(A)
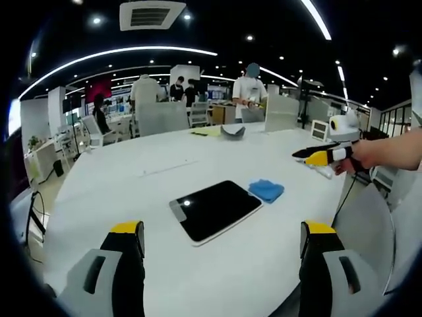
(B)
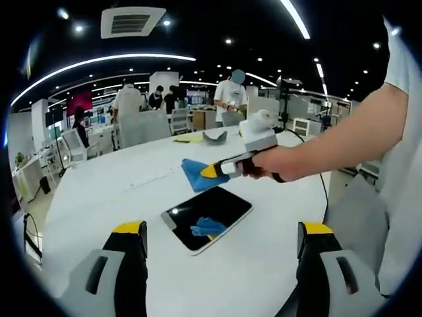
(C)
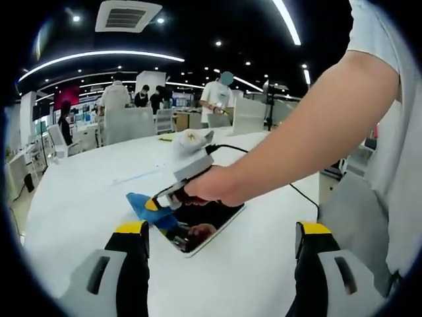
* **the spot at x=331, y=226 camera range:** 28.6 cm
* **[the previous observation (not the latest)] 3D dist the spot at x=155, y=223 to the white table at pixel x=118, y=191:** 24.6 cm
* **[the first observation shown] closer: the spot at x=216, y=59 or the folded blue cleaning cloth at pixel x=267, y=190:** The folded blue cleaning cloth at pixel x=267, y=190
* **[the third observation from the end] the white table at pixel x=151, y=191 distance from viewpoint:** 41.9 cm
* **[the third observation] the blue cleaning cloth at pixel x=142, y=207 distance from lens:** 27.6 cm
